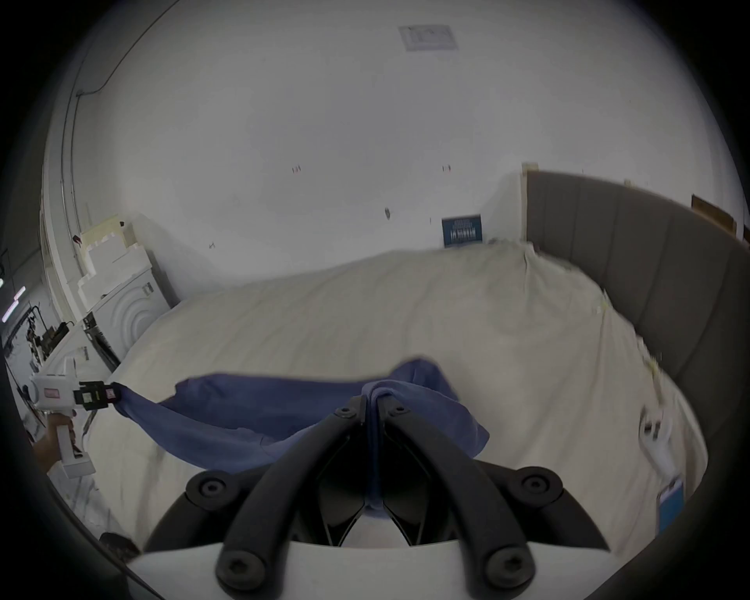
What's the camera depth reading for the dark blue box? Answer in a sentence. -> The camera is 88.9 centimeters from the dark blue box.
